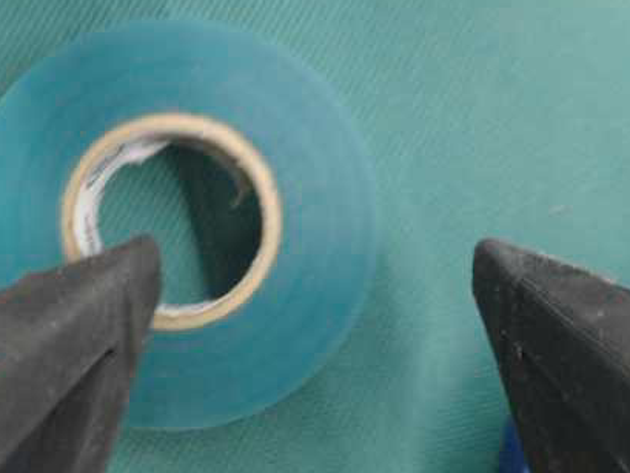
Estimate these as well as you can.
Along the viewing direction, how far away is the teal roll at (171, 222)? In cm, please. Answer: 18.1
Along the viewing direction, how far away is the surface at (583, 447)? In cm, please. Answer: 13.2
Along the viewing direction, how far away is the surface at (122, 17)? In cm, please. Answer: 18.2
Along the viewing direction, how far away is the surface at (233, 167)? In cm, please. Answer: 17.6
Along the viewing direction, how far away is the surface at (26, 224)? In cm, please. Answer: 16.4
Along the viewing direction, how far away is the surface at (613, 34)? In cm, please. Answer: 18.7
